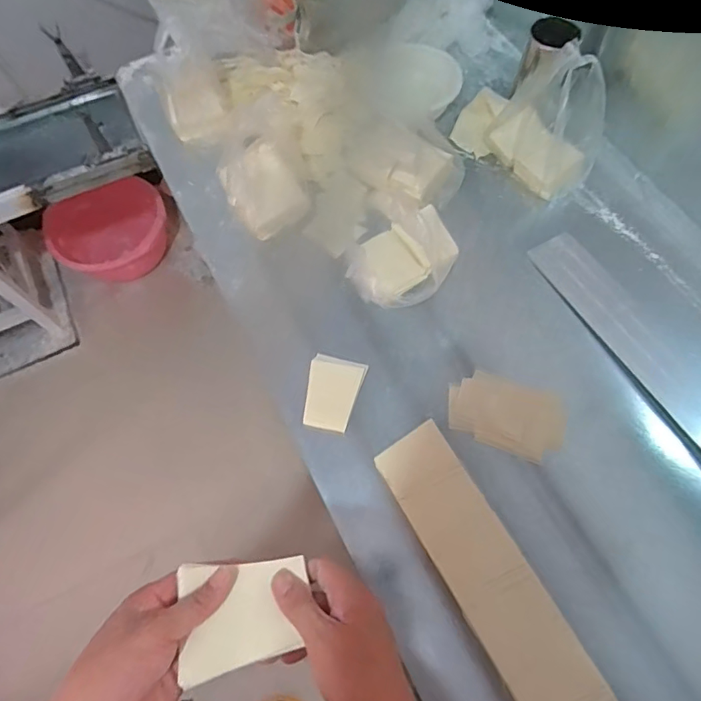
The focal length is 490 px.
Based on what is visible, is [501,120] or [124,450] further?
[124,450]

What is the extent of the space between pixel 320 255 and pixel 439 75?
448 mm

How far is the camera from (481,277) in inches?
33.56

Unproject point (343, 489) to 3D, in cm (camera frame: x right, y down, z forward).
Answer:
(-1.0, 20.6, 72.8)

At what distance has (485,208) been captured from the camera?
0.92m

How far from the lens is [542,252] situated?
87.0 centimetres

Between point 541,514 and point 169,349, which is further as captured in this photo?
point 169,349

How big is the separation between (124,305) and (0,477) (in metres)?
0.70

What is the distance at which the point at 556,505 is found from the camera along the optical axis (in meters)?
0.73

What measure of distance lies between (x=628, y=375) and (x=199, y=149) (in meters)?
0.89

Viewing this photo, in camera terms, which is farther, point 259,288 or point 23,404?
point 23,404

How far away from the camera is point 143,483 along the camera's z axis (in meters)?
1.58

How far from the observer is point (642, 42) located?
0.92m

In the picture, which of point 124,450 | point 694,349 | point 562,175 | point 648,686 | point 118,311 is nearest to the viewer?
point 648,686

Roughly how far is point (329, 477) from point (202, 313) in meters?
1.26

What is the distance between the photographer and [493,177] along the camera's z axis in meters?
0.95

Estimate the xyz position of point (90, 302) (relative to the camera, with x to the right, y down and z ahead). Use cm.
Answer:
(-97.6, -17.8, 183.9)

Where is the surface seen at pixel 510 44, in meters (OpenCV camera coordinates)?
(0.358, -0.686, 1.099)

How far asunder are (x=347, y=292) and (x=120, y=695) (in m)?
0.64

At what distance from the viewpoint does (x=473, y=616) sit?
644 mm

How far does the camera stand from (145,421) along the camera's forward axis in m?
1.65

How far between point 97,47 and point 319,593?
1.78 meters

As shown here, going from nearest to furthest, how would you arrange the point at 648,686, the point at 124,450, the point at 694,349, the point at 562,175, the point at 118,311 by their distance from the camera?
1. the point at 648,686
2. the point at 694,349
3. the point at 562,175
4. the point at 124,450
5. the point at 118,311
